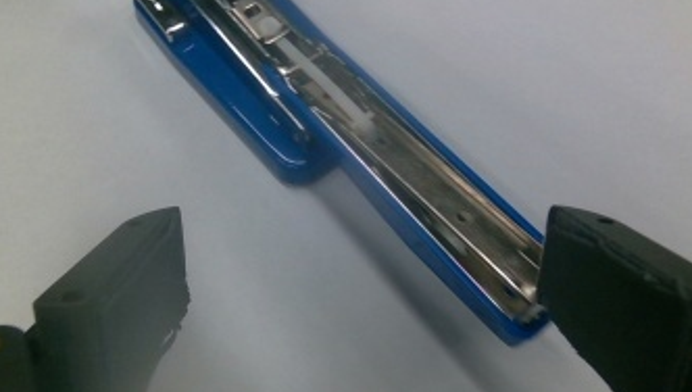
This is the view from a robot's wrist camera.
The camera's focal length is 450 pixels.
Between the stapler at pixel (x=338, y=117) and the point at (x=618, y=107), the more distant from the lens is the point at (x=618, y=107).
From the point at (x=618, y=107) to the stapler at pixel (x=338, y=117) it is 4.3 inches.
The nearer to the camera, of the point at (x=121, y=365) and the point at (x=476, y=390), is the point at (x=121, y=365).
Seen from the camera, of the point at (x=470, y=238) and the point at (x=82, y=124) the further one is the point at (x=82, y=124).
